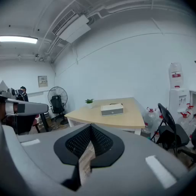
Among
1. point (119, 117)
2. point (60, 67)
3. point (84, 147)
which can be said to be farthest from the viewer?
point (60, 67)

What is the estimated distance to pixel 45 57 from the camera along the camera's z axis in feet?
5.64

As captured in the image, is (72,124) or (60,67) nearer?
(72,124)

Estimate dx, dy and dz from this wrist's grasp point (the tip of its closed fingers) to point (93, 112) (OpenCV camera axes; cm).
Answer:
(-4.7, 15.2, 68.9)

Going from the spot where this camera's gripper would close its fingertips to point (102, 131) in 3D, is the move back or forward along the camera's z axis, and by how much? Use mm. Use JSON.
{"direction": "back", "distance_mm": 30}

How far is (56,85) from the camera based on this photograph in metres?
2.52

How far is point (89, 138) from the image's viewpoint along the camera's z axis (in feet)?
0.32

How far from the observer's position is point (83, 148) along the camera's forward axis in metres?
0.08

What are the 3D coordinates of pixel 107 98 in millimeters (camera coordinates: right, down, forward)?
(254, 15, 1496)

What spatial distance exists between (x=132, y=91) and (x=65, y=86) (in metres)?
2.39

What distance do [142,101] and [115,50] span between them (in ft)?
4.41

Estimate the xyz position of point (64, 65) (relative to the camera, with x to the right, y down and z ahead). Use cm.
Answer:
(-139.9, -139.9, 199.9)

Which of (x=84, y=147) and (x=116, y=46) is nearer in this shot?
(x=84, y=147)

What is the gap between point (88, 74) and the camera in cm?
159.7

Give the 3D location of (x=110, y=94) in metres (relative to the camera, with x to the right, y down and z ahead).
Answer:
(0.322, -0.081, 1.439)

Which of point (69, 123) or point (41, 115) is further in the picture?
point (41, 115)

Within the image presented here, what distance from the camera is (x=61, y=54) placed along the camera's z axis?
194.9cm

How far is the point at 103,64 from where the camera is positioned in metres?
1.34

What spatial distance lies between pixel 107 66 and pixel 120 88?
2.012 feet

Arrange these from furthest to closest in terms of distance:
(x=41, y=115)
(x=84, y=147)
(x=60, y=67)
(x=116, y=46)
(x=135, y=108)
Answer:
(x=60, y=67) → (x=41, y=115) → (x=116, y=46) → (x=135, y=108) → (x=84, y=147)

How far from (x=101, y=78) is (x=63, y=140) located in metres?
1.51

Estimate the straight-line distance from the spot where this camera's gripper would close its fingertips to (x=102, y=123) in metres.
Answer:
0.44

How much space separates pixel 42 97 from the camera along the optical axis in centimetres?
196.3

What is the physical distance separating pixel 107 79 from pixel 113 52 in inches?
27.41

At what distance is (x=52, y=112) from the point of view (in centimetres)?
211.2

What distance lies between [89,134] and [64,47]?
9.603 feet

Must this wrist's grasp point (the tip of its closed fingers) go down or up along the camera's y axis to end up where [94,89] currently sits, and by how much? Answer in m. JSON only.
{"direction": "up", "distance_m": 0.294}
